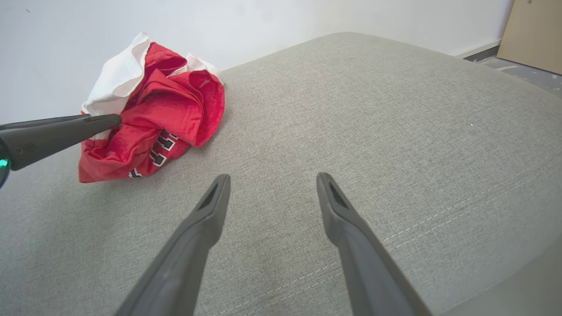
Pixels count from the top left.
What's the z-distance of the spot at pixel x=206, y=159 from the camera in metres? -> 0.233 m.
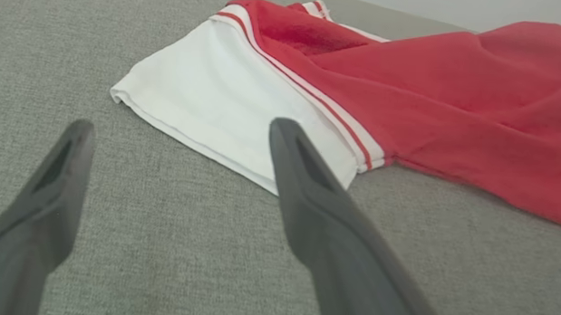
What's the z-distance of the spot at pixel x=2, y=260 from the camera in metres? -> 0.064 m.
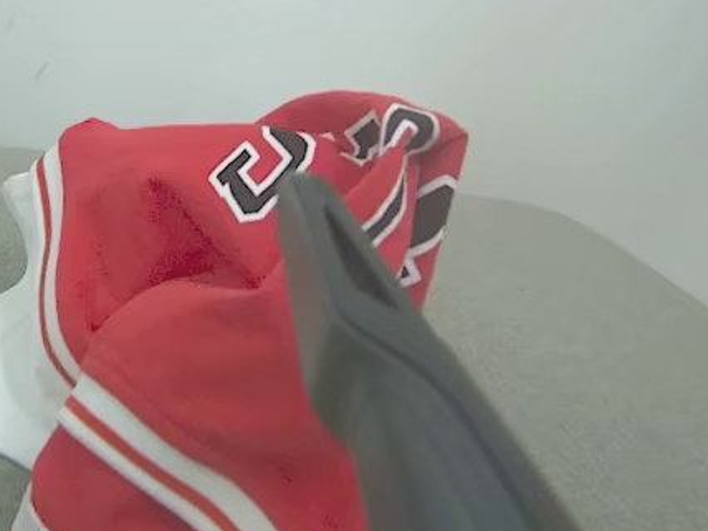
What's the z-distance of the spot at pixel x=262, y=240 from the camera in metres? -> 0.221 m.
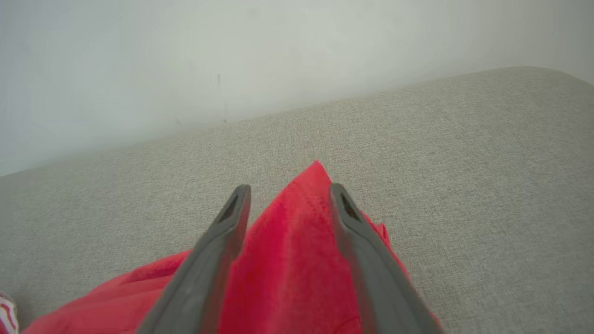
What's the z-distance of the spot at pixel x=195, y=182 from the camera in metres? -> 0.241 m.
